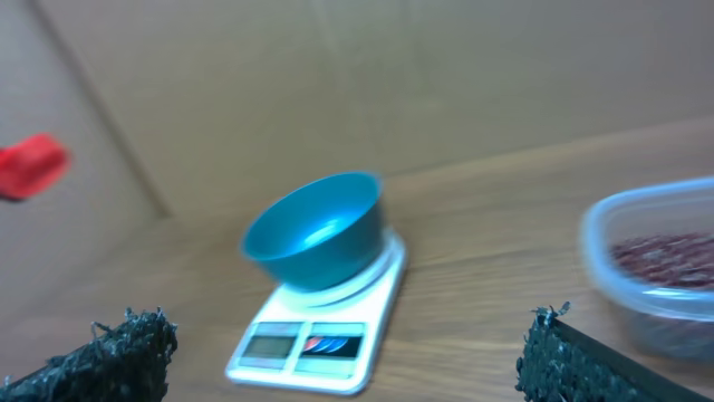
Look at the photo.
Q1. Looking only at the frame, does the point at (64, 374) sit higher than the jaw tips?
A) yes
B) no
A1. B

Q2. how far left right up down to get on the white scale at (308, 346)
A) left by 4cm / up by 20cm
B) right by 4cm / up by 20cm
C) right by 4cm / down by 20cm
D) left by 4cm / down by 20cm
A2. D

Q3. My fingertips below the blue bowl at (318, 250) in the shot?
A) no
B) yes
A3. B

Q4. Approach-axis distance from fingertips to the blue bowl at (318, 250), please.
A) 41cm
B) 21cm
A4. B

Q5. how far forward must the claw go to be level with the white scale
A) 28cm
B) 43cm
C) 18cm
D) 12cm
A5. C

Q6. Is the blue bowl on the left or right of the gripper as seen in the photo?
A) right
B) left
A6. B

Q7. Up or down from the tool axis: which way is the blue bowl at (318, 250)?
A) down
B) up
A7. A

